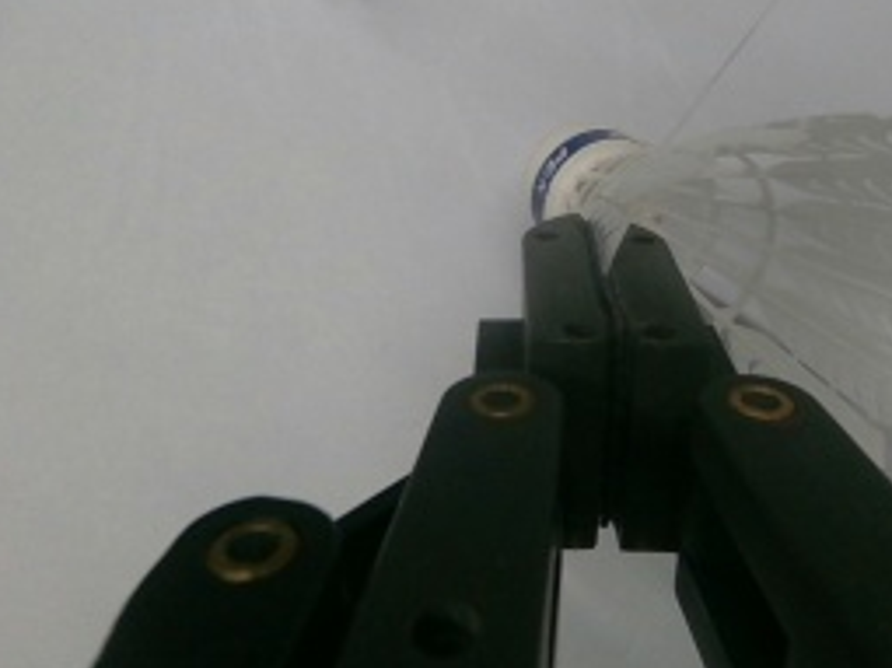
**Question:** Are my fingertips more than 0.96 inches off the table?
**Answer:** yes

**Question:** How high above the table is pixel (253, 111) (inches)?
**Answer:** 0.0

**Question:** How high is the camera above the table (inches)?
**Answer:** 6.0

